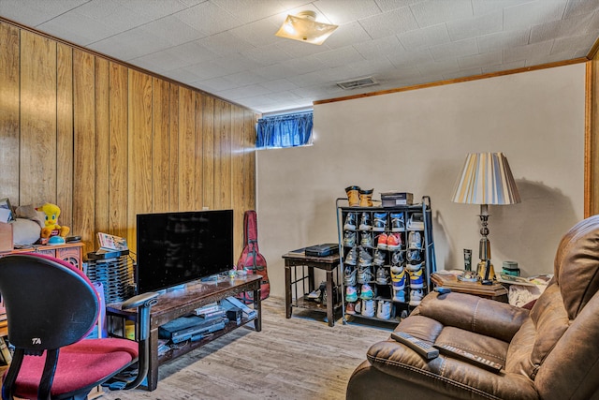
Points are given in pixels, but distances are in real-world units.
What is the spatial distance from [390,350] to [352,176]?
2.77m

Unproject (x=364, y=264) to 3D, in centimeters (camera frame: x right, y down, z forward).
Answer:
(62, 62, 337)

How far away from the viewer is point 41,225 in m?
2.30

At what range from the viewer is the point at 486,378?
4.01ft

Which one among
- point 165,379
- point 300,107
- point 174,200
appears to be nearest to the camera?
point 165,379

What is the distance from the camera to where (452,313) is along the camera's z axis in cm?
212

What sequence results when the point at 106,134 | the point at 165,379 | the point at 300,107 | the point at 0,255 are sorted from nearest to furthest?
the point at 0,255 < the point at 165,379 < the point at 106,134 < the point at 300,107

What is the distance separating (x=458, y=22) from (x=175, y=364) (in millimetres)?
3204

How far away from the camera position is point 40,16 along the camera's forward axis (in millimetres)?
2271

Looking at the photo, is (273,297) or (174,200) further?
(273,297)

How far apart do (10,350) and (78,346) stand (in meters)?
0.93

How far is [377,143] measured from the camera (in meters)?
3.86

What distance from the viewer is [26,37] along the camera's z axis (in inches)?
95.3

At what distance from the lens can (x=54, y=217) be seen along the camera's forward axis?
7.96ft

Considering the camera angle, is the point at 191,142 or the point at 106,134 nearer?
the point at 106,134

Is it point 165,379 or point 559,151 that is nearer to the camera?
point 165,379

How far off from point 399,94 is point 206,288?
2.74 meters

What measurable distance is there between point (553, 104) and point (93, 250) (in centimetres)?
410

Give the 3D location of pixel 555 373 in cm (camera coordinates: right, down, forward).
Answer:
(82, 56, 113)

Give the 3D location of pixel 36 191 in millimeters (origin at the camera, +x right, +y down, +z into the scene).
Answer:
(-1852, -59, 2465)

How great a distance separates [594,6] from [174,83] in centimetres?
336

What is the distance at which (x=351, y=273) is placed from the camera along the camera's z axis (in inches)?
136

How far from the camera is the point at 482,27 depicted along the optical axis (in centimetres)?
246
